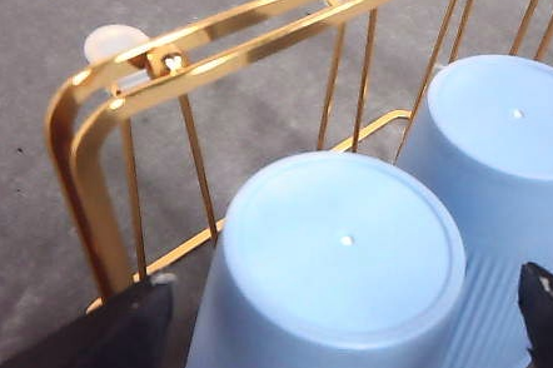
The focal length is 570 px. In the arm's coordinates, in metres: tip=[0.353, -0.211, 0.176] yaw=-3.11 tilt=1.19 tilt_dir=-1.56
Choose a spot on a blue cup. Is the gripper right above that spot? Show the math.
Blue cup: at (333, 289)
Going straight down, the gripper lands at: (352, 283)
Error right in the picture ≈ -0.004 m
Error up in the picture ≈ -0.003 m
Picture right, in the arm's axes = (cos(yaw), sin(yaw)) = (cos(-3.11), sin(-3.11)) = (-1.000, -0.032)
Picture up, in the arm's axes = (-sin(yaw), cos(yaw)) = (0.032, -1.000)
Move = error right × picture right + error up × picture up = -0.004 × (-1.000, -0.032) + (-0.003) × (0.032, -1.000) = (0.004, 0.003) m
Goal = tip + move = (0.353, -0.211) + (0.004, 0.003) = (0.357, -0.208) m
Length of the move = √(0.004² + 0.003²) = 0.005 m
Lined up (within 0.02 m)? 0.005 < 0.02, so yes
